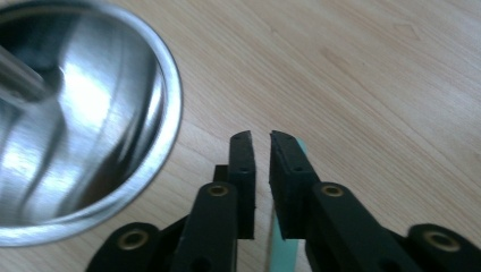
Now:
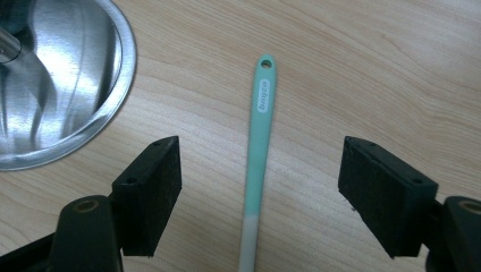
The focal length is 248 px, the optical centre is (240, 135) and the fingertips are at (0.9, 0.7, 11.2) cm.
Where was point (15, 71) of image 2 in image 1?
[29, 115]
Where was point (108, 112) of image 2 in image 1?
[127, 193]
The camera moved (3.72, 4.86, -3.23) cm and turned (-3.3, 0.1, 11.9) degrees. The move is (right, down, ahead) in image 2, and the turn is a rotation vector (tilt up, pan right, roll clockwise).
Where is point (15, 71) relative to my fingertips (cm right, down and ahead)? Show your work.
Same point in image 1: (29, 115)
Lens distortion: small
Corrected for the turn = (29, 115) rotated by (3.3, -0.1, -11.9) degrees = (27, 145)
Disparity in y = 145 - 71 = 74 px
Pixels from centre = 145 - 135 = 10 px
Depth = (focal length * move down - pixels from centre * move ahead) / disparity = (248 * 4.86 - 10 * (-3.23)) / 74 = (1205.28 - (-32.3)) / 74 = 1237.58 / 74 = 16.7 cm
Right of the camera: about -15.3 cm
Down from the camera: about -4.4 cm
From the fingertips = (right, down, depth) - fingertips = (-15.3, -4.4, 16.7) - (0.9, 0.7, 11.2) = (-16.2, -5.1, 5.5) cm
Between the fingers? no
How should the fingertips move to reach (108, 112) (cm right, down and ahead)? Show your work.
Same point in image 1: (127, 193)
Lens distortion: small
Corrected for the turn = (127, 193) rotated by (3.3, -0.1, -11.9) degrees = (141, 200)
Disparity in y = 200 - 112 = 88 px
Pixels from centre = 200 - 135 = 65 px
Depth = (focal length * move down - pixels from centre * move ahead) / disparity = (248 * 4.86 - 65 * (-3.23)) / 88 = (1205.28 - (-209.95)) / 88 = 1415.23 / 88 = 16.1 cm
Right of the camera = (x - centre x) * depth / focal length = (108 - 240) * 16.1 / 248 = -8.6 cm
Down from the camera = (y - centre y) * depth / focal length = (112 - 135) * 16.1 / 248 = -1.5 cm
From the fingertips = (right, down, depth) - fingertips = (-8.6, -1.5, 16.1) - (0.9, 0.7, 11.2) = (-9.5, -2.2, 4.9) cm
Between the fingers? no
